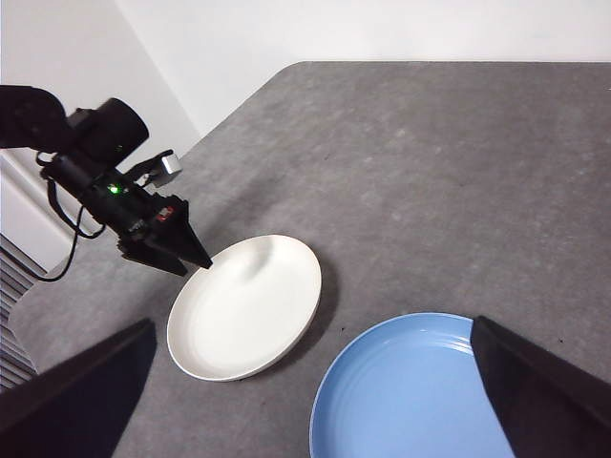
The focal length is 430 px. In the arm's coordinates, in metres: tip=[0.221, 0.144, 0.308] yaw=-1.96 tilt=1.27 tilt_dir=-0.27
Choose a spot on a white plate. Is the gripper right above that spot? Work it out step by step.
White plate: pixel (246, 307)
Where the gripper would land: below the picture
Error right in the picture: about -0.189 m
Error up in the picture: about 0.264 m
Picture right, in the arm's axes = (cos(yaw), sin(yaw)) = (cos(-1.96), sin(-1.96)) = (-0.379, -0.925)
Picture up, in the arm's axes = (-sin(yaw), cos(yaw)) = (0.925, -0.379)
Move = error right * picture right + error up * picture up = -0.189 * (-0.379, -0.925) + 0.264 * (0.925, -0.379) = (0.316, 0.075) m
Target = tip + move = (0.221, 0.144) + (0.316, 0.075) = (0.537, 0.219) m
Length of the move = sqrt(0.316^2 + 0.075^2) = 0.325 m
Lined up (within 0.02 m)? 0.325 >= 0.02, so no
